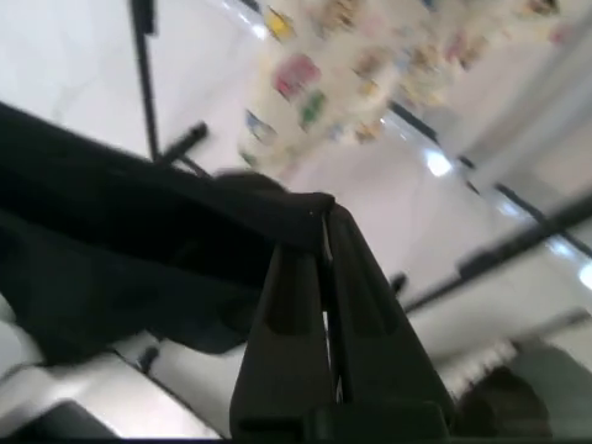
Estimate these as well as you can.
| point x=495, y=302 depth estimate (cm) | 118.2 |
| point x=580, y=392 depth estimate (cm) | 82.9 |
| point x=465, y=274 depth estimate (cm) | 64.7 |
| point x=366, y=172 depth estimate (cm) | 128.5 |
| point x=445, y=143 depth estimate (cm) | 134.1 |
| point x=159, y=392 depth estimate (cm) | 64.9 |
